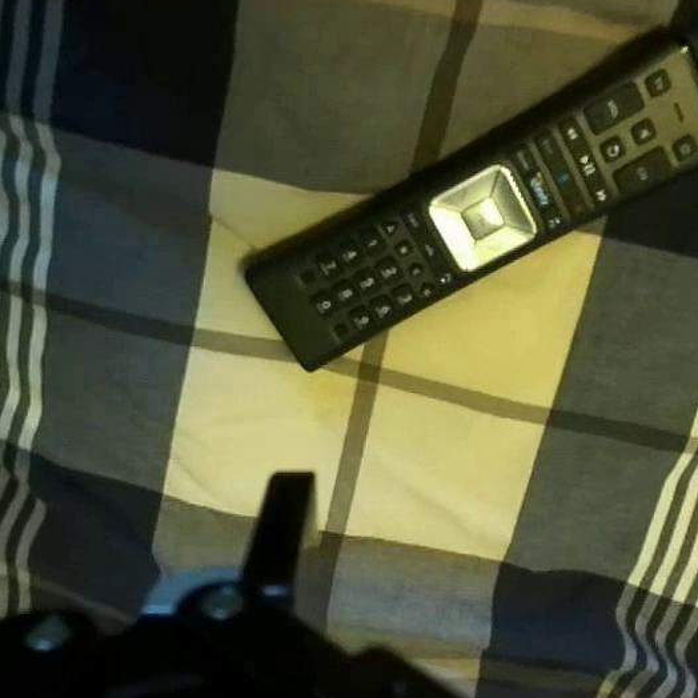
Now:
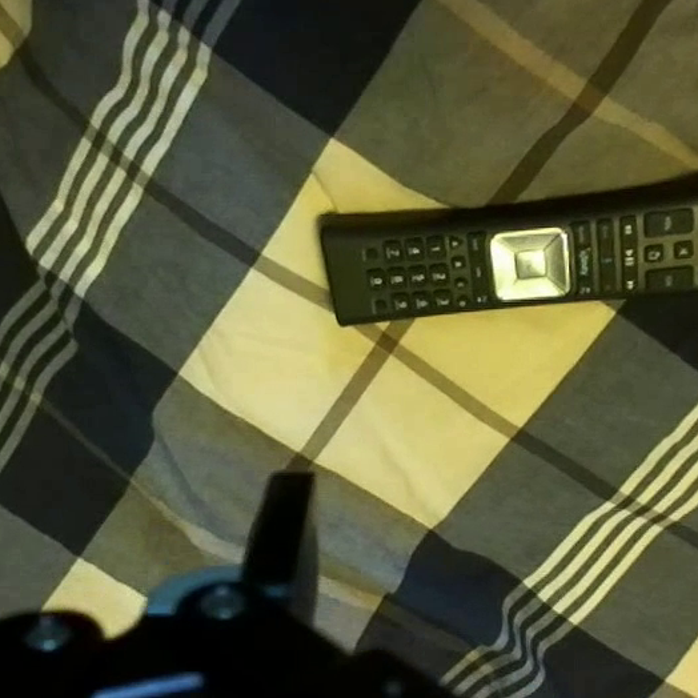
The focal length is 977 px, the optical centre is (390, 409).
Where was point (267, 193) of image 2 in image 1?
[174, 259]
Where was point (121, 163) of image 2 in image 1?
[12, 289]
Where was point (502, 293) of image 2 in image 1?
[466, 263]
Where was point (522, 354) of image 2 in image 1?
[518, 325]
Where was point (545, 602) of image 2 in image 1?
[662, 595]
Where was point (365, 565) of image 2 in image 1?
[445, 628]
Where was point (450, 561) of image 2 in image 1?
[537, 588]
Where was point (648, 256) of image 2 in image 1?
[607, 155]
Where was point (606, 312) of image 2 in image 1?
[590, 239]
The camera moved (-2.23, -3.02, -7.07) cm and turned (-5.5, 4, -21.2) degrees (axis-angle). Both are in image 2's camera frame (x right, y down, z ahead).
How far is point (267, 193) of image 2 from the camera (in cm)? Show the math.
Match in image 1: (174, 259)
Lens distortion: small
With the camera's turn undone = (174, 259) rotated by (5.5, -4, 21.2) degrees = (187, 76)
Parallax in y = 76 - 193 = -117 px
Pixels from centre = 76 - 409 = -333 px
Depth = (focal length * move down - pixels from centre * move ahead) / parallax = (977 * (-3.02) - (-333) * (-7.07)) / (-117) = (-2950.54 - 2354.31) / (-117) = -5304.85 / (-117) = 45.3 cm
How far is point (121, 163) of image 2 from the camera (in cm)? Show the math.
Match in image 1: (12, 289)
Lens distortion: small
With the camera's turn undone = (12, 289) rotated by (5.5, -4, 21.2) degrees = (14, 40)
Parallax in y = 40 - 163 = -123 px
Pixels from centre = 40 - 409 = -369 px
Depth = (focal length * move down - pixels from centre * move ahead) / parallax = (977 * (-3.02) - (-369) * (-7.07)) / (-123) = (-2950.54 - 2608.83) / (-123) = -5559.37 / (-123) = 45.2 cm
